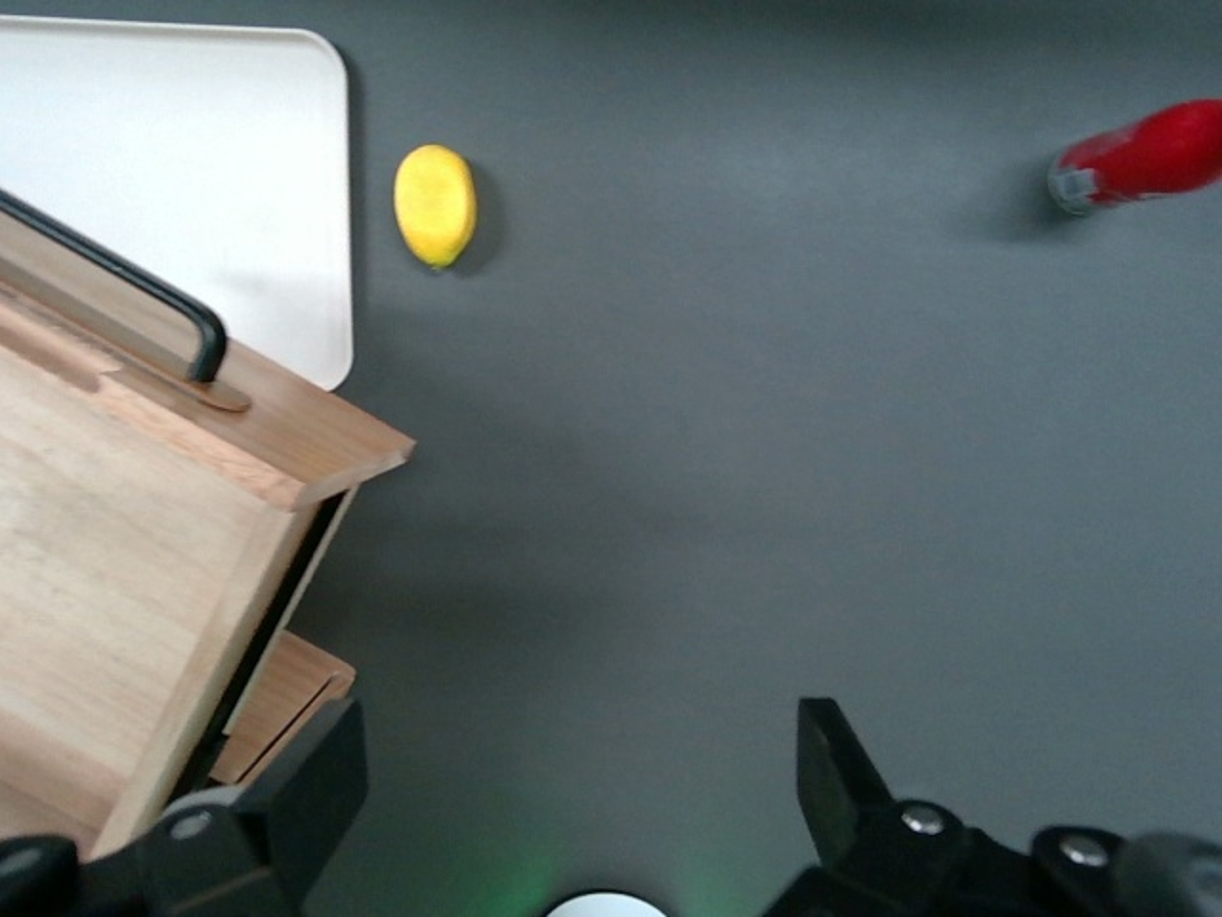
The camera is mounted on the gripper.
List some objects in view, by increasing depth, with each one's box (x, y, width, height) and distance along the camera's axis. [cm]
wooden box: [0, 214, 412, 642], 39.8 cm
red bottle: [1048, 99, 174, 117], 42.0 cm
yellow lemon: [393, 143, 84, 126], 52.6 cm
white tray: [0, 15, 351, 373], 56.1 cm

